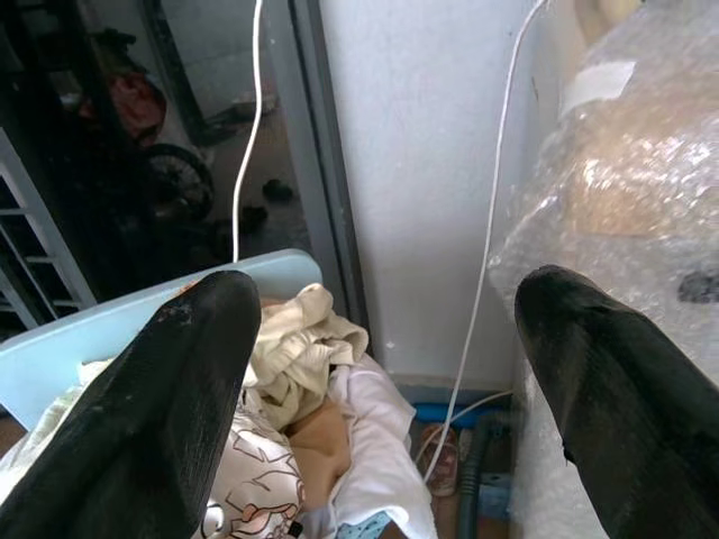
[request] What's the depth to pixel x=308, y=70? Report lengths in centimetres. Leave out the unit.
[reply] 69.8
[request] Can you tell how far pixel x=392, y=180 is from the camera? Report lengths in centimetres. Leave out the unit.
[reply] 80.9
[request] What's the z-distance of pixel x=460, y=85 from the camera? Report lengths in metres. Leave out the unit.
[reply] 0.703
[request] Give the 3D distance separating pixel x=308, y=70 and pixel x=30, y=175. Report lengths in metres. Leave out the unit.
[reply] 0.623
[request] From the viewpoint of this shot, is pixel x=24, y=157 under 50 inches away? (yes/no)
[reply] yes
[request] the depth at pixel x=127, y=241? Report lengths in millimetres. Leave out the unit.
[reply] 1111
